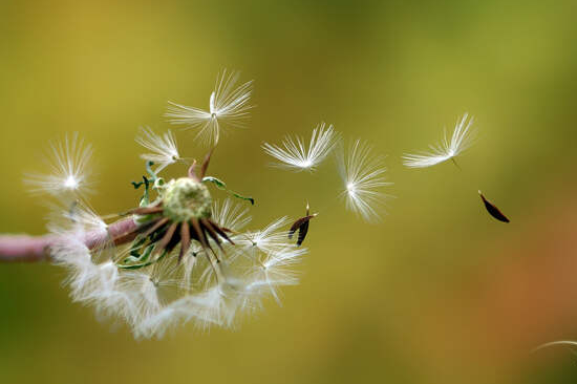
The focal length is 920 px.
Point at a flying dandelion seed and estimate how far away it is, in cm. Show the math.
Position in the image: (218, 111)
Edge pixels: (174, 124), (252, 88)
Apparent span = sqrt((252 - 174)^2 + (124 - 88)^2) = 86 px
True span: about 1.2 cm
Depth = focal length * true span / apparent span = 920 * 1.2 / 86 = 12.8 cm
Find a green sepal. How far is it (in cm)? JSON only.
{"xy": [225, 188], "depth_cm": 11.3}
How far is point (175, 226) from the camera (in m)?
0.106
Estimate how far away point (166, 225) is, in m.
0.107
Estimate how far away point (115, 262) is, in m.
0.117
